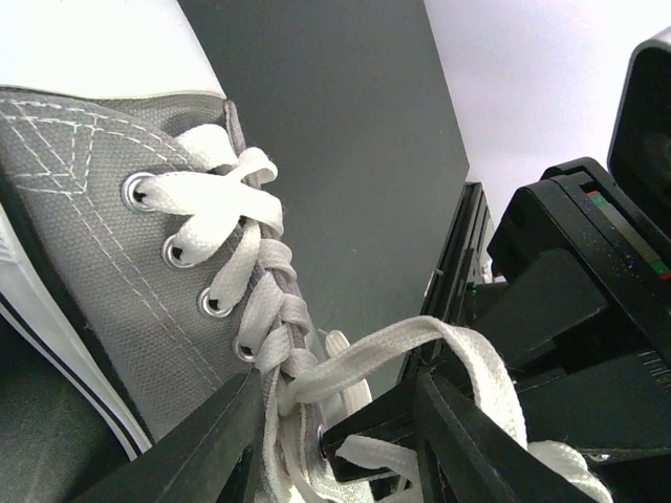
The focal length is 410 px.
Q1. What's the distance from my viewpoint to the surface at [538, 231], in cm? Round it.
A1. approx. 11 centimetres

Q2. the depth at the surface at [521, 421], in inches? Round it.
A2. approx. 3 inches

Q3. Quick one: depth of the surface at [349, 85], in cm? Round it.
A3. approx. 31 centimetres

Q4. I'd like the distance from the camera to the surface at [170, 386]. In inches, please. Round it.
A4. approx. 4 inches

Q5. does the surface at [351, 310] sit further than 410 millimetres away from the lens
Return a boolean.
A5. false

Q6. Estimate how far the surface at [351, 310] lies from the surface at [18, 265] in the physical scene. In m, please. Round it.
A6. approx. 0.19 metres

